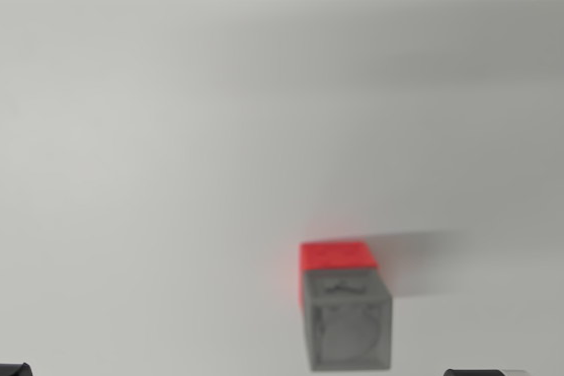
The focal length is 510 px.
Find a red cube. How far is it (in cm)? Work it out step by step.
Position in the image: (336, 255)
Endpoints: (298, 256), (372, 253)
Size in the image = sqrt((372 - 298)**2 + (256 - 253)**2) = 74 px
Actual size ~ 5.8 cm
Distance from the camera = focal length * actual size / size in the image = 510 * 5.8 / 74 = 40.0 cm
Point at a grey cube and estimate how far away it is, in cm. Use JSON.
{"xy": [348, 325], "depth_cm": 33.9}
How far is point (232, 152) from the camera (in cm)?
40.7
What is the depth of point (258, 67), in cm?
38.6
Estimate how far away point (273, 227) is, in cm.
42.6
